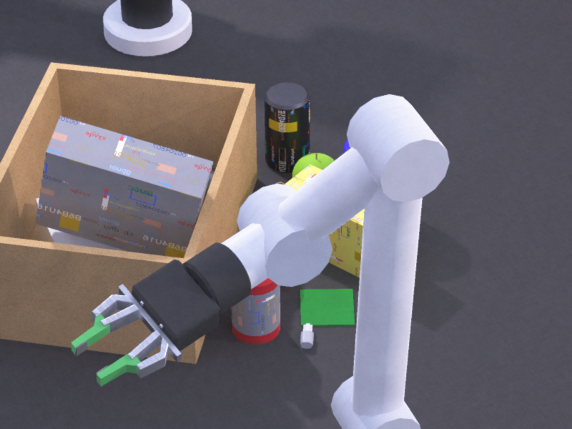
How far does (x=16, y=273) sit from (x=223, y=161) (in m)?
0.319

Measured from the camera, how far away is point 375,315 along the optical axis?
6.865ft

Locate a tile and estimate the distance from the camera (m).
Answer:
(327, 307), 2.597 m

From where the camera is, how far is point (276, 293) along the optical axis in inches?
98.83

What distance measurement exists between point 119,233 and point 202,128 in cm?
29.1

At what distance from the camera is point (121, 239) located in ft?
8.354

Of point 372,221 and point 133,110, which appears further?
point 133,110

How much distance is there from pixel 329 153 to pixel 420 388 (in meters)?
0.512

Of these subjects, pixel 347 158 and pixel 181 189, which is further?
pixel 181 189

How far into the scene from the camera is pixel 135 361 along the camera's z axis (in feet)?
6.531

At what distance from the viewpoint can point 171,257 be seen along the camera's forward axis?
2423 millimetres

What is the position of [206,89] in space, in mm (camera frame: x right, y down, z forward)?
(-112, -178, 2720)

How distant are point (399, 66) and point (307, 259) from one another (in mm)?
1024

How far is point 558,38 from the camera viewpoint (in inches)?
122.04

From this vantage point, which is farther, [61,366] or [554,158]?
[554,158]

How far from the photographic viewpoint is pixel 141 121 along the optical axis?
2.780m

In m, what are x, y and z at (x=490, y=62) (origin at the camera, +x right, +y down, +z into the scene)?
(0.324, -0.242, 3.048)

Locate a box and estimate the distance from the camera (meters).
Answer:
(121, 190), 2.465 meters

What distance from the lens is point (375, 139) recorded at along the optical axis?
6.418 feet
